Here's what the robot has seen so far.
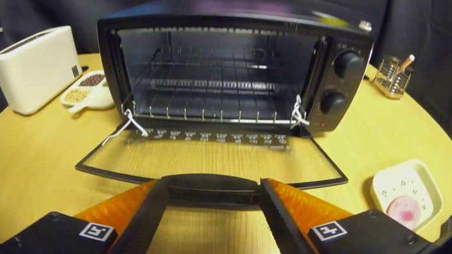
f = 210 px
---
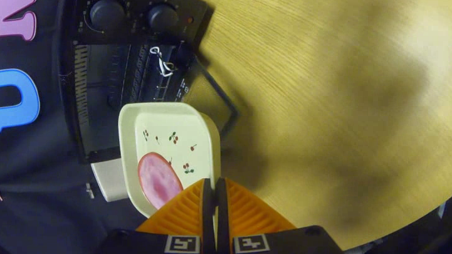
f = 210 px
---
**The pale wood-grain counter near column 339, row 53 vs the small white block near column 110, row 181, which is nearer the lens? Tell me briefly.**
The pale wood-grain counter, by the look of it.

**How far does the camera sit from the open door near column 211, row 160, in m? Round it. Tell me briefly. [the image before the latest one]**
Roughly 0.27 m from the viewpoint.

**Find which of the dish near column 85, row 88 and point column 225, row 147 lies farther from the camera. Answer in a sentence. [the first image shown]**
The more distant is the dish near column 85, row 88.

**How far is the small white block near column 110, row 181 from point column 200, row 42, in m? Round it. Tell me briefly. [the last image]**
Around 0.51 m.

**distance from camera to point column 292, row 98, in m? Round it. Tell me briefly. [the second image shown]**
0.21 m or so.

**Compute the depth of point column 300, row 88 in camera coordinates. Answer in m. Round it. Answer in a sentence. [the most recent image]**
It's about 0.20 m away.

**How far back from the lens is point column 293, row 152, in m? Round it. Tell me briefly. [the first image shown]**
Maybe 0.29 m.

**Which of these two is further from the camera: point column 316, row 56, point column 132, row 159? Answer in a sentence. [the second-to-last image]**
Point column 132, row 159 is farther.

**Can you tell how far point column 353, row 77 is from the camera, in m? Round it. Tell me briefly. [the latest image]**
About 0.15 m.

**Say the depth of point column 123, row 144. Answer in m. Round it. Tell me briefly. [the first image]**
About 0.27 m from the camera.

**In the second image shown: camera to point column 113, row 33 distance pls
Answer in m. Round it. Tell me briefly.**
0.17 m or so.

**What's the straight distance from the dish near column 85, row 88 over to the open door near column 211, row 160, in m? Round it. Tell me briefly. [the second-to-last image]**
Estimated: 0.30 m.

